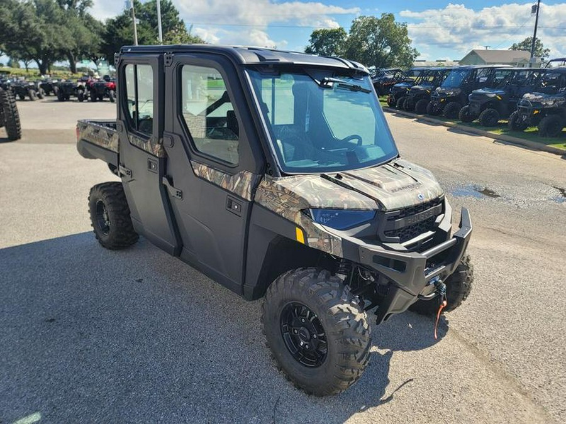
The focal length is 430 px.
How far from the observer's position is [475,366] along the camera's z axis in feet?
10.5

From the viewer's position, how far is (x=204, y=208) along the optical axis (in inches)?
130

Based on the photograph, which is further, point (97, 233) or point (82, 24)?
point (82, 24)

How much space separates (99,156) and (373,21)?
7195cm

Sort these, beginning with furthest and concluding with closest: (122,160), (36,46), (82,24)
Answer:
(82,24)
(36,46)
(122,160)

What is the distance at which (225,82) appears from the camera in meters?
2.97

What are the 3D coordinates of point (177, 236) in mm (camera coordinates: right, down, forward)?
(-915, 213, 3744)

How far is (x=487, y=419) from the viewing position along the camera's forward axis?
2.71m

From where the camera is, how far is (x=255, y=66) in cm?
292

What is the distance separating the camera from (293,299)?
2.74 m

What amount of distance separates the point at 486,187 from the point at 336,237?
6.94m

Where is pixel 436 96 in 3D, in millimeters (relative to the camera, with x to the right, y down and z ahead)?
(6780, -5102, 19016)

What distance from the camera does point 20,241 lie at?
16.9 ft

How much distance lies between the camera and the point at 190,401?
109 inches

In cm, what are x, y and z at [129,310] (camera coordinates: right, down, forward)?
(-134, 86, 375)

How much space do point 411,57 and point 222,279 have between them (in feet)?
253

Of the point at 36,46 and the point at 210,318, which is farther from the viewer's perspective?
the point at 36,46

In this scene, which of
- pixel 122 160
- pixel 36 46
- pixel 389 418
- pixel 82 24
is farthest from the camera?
pixel 82 24

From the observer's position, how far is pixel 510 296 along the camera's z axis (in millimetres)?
4203

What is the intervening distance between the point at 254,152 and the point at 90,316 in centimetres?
207

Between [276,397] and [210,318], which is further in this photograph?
[210,318]

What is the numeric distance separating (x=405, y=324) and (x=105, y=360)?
2.40m

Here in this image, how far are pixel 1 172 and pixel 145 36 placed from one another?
45978mm
